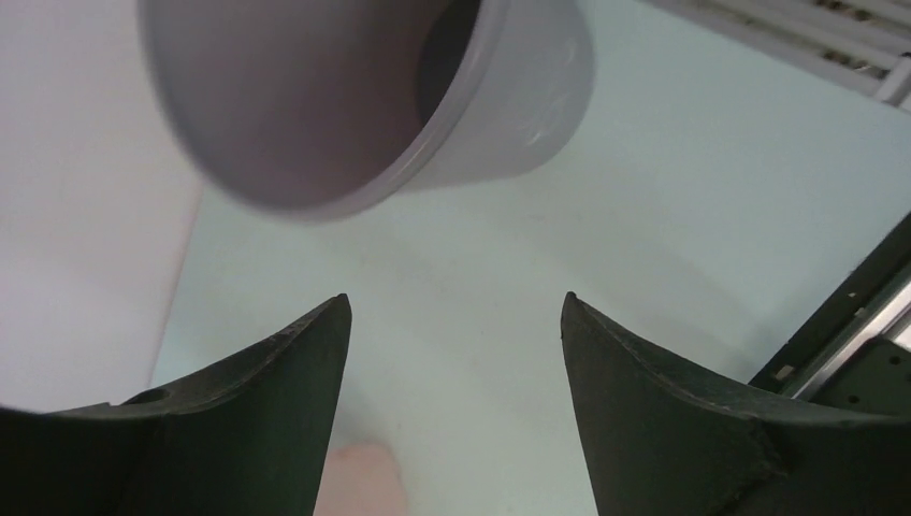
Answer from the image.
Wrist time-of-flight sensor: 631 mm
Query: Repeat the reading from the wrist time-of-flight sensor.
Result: 631 mm
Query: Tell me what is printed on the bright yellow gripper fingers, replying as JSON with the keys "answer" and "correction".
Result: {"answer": null, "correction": "The gripper fingers are black, not bright yellow, and no print is visible on them."}
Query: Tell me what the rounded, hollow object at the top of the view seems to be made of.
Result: It seems to be made of smooth, slightly shiny plastic.
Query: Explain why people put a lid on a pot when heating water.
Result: A lid traps heat and steam, so the water boils sooner and uses less energy.
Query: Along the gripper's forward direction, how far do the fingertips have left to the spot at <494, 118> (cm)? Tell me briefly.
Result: Roughly 14.4 centimeters.
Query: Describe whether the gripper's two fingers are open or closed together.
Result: The fingers are open, with a clear gap between them.
